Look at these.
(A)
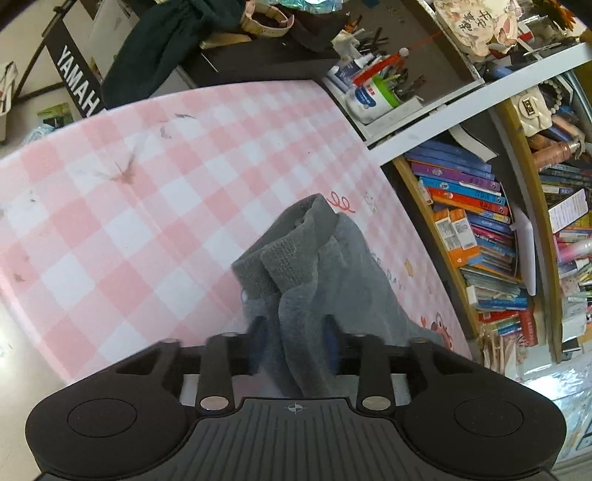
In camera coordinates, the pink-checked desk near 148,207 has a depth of seventeen centimetres.
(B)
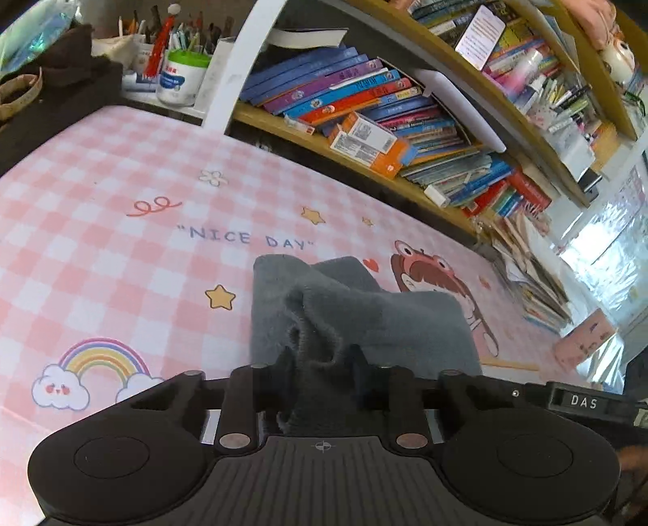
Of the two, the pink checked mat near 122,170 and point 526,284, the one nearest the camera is the pink checked mat near 122,170.
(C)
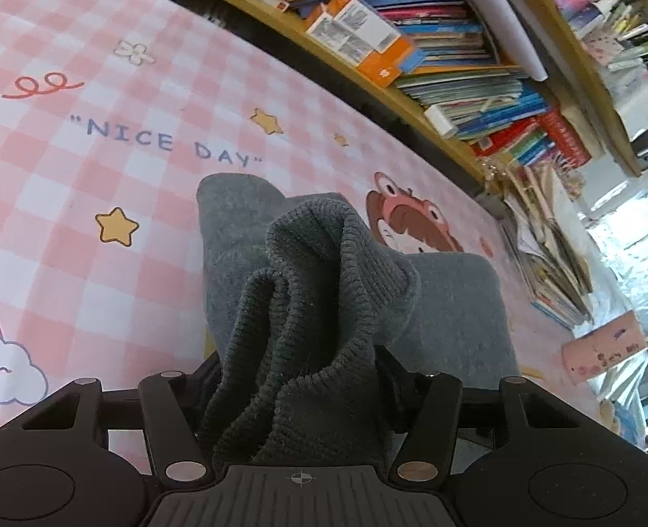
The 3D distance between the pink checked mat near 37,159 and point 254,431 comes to nineteen centimetres.
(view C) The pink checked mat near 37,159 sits eighteen centimetres from the camera.
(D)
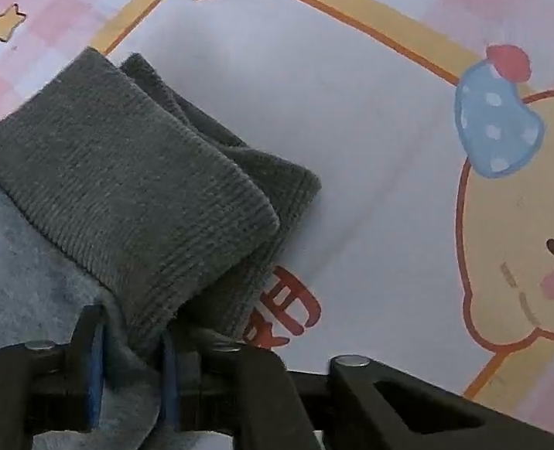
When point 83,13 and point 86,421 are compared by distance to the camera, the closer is point 86,421.
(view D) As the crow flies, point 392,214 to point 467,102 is five centimetres.
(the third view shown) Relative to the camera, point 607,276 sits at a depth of one hundred forty-five centimetres.
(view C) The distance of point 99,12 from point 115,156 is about twenty centimetres.
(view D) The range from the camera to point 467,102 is eighteen centimetres.
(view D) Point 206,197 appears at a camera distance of fourteen centimetres.
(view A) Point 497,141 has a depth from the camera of fifty-three centimetres.
